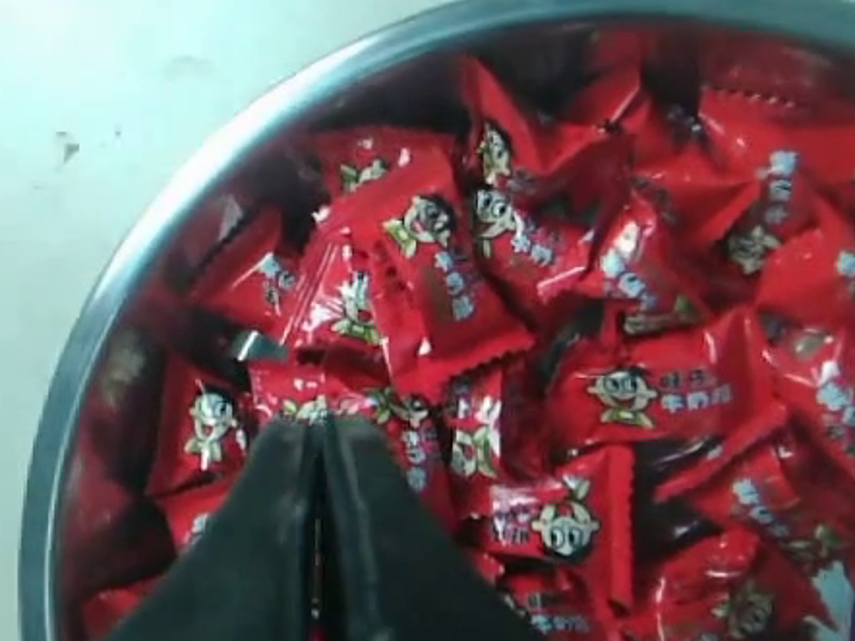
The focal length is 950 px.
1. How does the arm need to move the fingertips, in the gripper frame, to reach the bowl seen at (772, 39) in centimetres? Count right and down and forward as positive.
[8.0, -4.4, 6.7]
